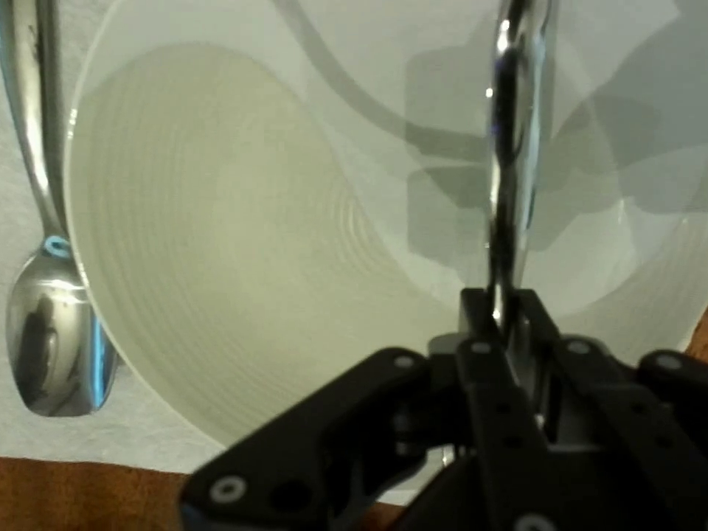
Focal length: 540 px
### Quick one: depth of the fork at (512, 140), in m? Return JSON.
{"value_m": 0.144}

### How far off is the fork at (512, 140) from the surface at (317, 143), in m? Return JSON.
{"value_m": 0.069}

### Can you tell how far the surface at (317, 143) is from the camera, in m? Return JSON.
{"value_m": 0.185}

